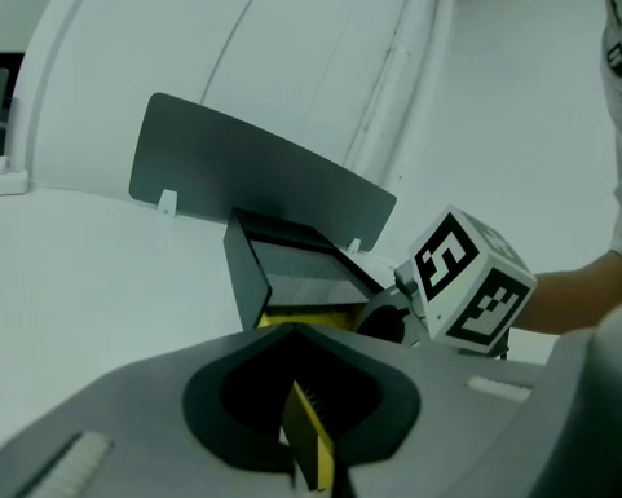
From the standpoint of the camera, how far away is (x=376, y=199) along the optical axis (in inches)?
25.78

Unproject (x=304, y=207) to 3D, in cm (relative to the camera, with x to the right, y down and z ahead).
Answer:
(-1.7, -11.6, 53.9)

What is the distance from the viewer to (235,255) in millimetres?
284

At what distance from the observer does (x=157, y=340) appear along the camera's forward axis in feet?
0.491

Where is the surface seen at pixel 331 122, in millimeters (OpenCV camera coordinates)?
(76, -421, 572)

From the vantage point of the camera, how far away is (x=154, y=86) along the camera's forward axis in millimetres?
290

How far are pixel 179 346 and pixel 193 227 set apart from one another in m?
0.297

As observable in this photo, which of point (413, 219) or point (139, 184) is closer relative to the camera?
point (139, 184)

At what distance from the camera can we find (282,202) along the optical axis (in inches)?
19.62

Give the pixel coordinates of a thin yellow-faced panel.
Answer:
(311, 440)

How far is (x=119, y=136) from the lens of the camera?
30.5cm

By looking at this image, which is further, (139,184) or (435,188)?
(435,188)

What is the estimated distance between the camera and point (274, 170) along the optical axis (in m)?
0.442

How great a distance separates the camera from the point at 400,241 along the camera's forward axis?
87.6 centimetres

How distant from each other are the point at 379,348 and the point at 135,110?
2.072ft

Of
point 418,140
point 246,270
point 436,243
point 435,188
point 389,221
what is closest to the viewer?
point 436,243

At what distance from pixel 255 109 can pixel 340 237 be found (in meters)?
0.483

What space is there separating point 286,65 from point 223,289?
61.1 centimetres
